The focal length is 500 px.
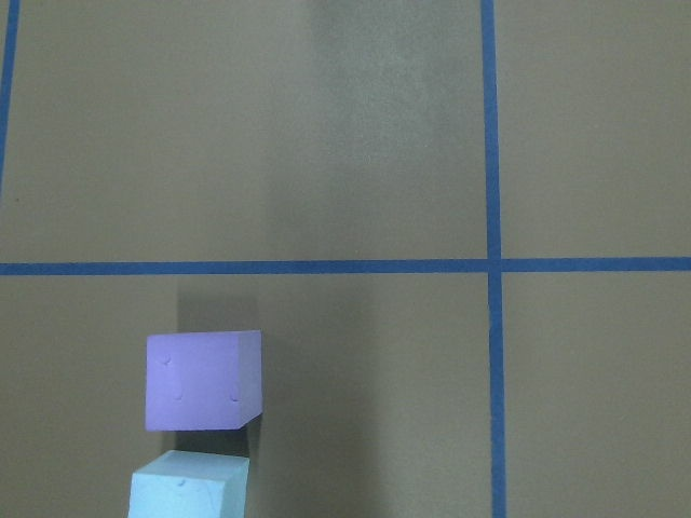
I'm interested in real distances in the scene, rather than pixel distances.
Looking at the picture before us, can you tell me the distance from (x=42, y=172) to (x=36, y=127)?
0.129 feet

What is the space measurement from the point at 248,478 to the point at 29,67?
0.384 m

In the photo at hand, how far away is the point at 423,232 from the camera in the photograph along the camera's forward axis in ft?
1.242

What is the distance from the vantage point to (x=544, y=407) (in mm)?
358

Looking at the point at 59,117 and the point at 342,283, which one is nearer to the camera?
the point at 342,283

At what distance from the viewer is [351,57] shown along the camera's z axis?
0.400 meters

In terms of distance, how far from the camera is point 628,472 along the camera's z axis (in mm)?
348

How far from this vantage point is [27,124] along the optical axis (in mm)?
415

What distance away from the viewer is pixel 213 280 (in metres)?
0.387

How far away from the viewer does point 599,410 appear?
1.163 feet

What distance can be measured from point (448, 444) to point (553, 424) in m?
0.076

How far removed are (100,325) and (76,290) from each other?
3.5cm

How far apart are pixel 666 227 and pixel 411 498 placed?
27.2 centimetres

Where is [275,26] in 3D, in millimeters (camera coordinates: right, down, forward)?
(-57, -189, 408)

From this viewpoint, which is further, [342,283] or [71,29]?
[71,29]

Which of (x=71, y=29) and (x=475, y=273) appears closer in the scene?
(x=475, y=273)

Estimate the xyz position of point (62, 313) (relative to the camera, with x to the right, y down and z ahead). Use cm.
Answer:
(-22.4, 4.5, 39.3)

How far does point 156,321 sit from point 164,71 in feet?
0.670

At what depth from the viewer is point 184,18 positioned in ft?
1.362

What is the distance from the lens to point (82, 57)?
418 millimetres

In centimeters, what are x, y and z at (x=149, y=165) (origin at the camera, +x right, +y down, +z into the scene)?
(-15.8, -7.4, 40.2)
